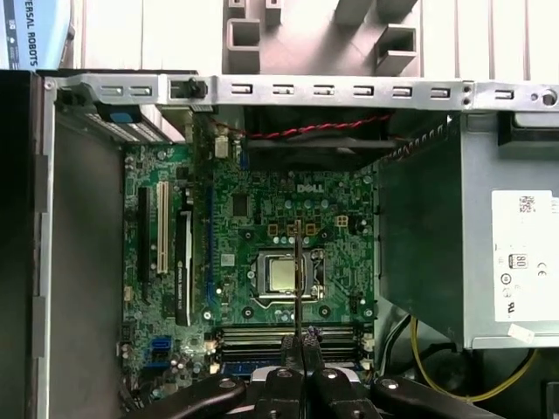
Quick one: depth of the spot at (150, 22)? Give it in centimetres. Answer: I'd say 35.4 centimetres.
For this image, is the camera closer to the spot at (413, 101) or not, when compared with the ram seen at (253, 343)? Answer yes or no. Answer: Yes.
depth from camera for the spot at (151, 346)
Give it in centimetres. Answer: Approximately 32.8 centimetres.
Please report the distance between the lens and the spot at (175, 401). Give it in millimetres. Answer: The depth is 91 millimetres.
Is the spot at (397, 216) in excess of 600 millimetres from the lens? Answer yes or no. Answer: No.
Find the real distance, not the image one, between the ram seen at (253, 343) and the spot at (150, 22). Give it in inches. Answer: It's about 13.5 inches.
